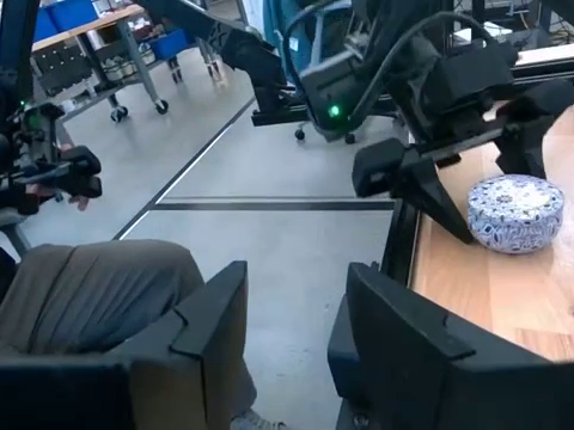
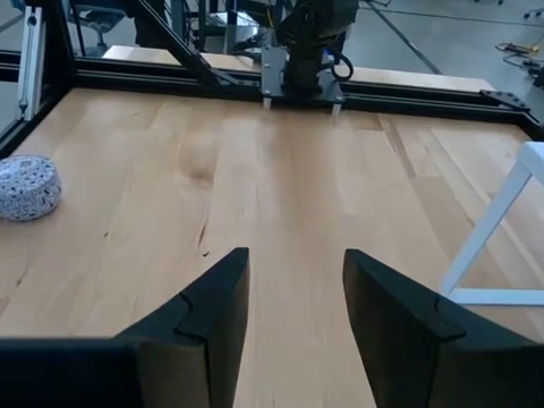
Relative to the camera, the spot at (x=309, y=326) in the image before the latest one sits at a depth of 130 cm.
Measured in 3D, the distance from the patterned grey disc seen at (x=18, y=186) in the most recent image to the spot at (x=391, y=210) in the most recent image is 36 cm.
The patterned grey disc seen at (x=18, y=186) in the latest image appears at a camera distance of 31 cm.
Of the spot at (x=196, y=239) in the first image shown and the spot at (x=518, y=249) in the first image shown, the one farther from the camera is the spot at (x=196, y=239) in the first image shown.
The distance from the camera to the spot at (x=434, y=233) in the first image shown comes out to 34 cm.
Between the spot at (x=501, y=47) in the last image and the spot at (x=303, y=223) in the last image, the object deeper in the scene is the spot at (x=501, y=47) in the last image.
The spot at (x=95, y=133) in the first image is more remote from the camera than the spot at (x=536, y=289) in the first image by 358 cm.
